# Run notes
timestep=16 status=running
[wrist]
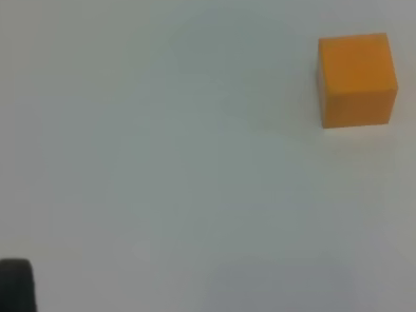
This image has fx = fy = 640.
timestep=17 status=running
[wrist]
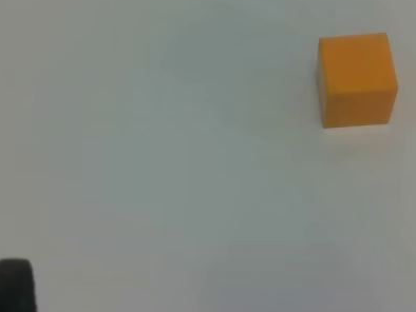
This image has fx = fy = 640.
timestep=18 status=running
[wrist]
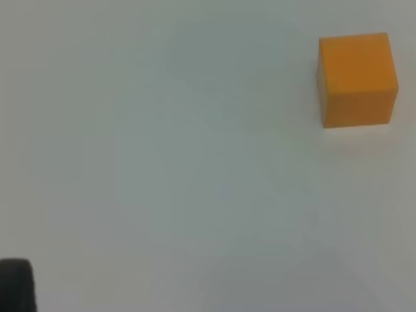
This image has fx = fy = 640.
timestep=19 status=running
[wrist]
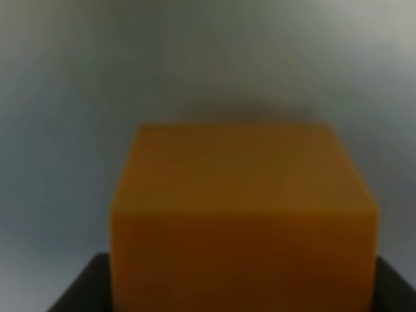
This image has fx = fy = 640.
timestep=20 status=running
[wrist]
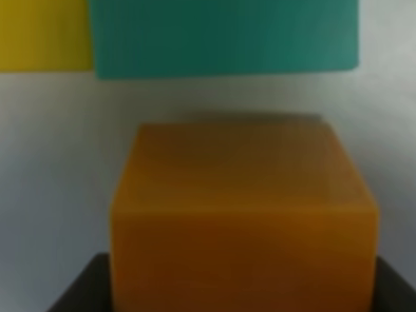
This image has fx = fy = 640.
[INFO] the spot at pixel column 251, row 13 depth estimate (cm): 10
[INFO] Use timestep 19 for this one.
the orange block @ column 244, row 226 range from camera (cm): 10
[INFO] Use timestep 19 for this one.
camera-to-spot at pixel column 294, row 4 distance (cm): 14
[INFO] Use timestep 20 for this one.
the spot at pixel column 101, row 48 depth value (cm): 10
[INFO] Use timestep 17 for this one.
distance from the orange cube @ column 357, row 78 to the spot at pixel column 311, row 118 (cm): 5
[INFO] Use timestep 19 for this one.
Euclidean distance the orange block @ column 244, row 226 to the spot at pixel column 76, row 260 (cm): 8
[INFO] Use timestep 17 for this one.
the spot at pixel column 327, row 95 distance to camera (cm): 36
